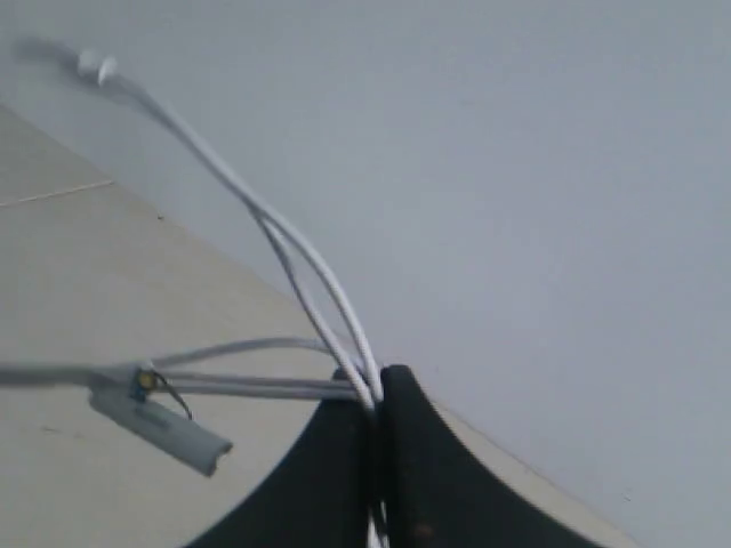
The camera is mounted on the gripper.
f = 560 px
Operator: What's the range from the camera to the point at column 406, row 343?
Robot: The camera is 728 millimeters from the point at column 406, row 343.
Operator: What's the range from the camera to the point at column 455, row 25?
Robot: The camera is 566 millimeters from the point at column 455, row 25.
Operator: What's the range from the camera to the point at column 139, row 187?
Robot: The camera is 898 millimeters from the point at column 139, row 187.
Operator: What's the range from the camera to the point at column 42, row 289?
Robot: The camera is 681 millimeters from the point at column 42, row 289.
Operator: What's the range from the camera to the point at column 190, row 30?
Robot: The camera is 739 millimeters from the point at column 190, row 30.
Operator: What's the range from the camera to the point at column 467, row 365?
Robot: The camera is 691 millimeters from the point at column 467, row 365.
